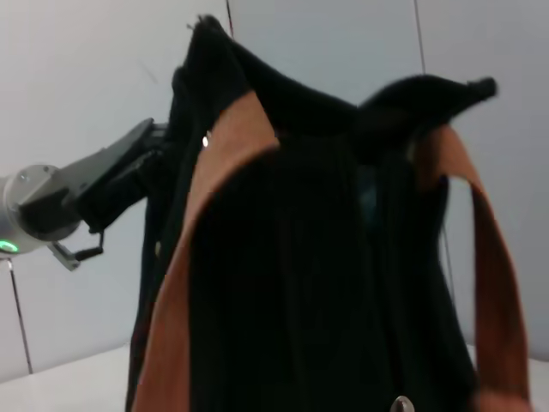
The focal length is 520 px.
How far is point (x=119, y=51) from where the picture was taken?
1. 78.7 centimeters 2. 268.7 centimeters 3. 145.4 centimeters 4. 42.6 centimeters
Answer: 1. 78.7 centimeters
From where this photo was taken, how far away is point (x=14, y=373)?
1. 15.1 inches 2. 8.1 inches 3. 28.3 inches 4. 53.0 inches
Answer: 3. 28.3 inches
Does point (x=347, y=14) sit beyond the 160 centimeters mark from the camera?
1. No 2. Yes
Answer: 1. No
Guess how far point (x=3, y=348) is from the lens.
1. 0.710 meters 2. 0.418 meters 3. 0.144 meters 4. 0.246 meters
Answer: 1. 0.710 meters
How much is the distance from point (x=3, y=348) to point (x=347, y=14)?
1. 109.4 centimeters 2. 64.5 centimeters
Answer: 2. 64.5 centimeters
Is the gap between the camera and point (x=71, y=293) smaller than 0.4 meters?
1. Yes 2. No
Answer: 2. No
